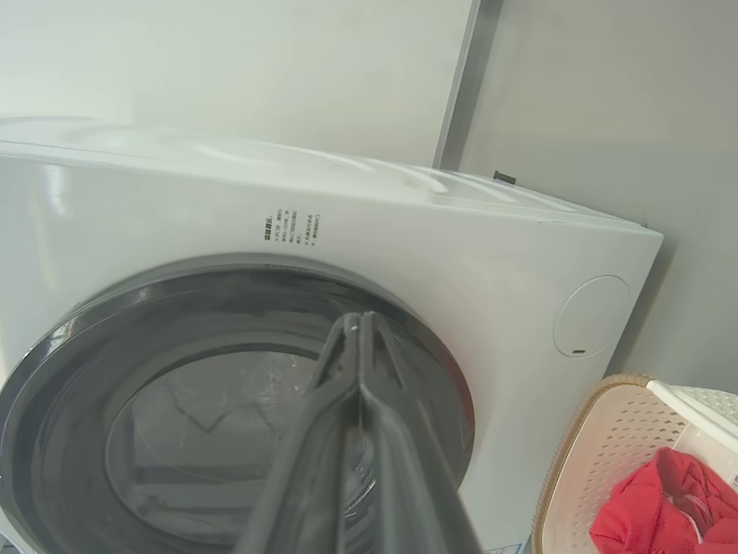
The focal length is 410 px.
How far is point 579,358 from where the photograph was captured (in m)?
0.49

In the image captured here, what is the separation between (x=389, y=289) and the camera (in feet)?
1.33

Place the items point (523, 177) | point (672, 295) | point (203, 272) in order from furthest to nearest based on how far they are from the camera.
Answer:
point (523, 177) → point (672, 295) → point (203, 272)

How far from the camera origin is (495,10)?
0.91 m

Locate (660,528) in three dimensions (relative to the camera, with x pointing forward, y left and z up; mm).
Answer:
(369, -293, -251)

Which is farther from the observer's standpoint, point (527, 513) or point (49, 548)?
point (527, 513)

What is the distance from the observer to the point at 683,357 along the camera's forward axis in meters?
0.44

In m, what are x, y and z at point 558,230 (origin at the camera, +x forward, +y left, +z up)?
(0.425, -0.198, 0.048)

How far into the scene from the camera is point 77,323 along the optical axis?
0.34 meters

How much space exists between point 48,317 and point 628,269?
1.920ft

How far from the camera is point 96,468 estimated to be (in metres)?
0.40

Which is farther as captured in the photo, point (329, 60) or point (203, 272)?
point (329, 60)

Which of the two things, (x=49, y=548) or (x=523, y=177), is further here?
(x=523, y=177)

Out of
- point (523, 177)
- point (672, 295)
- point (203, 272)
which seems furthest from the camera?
point (523, 177)

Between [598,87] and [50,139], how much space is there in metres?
0.69

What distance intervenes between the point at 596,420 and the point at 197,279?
0.41 m

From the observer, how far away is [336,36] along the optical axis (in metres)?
0.82

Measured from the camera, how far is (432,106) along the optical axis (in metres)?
0.90

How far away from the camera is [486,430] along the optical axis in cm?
49.5

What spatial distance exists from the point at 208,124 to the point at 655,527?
932 millimetres

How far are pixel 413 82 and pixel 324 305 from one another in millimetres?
665

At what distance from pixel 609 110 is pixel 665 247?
0.23m

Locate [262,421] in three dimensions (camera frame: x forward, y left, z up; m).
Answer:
(0.470, 0.125, -0.170)
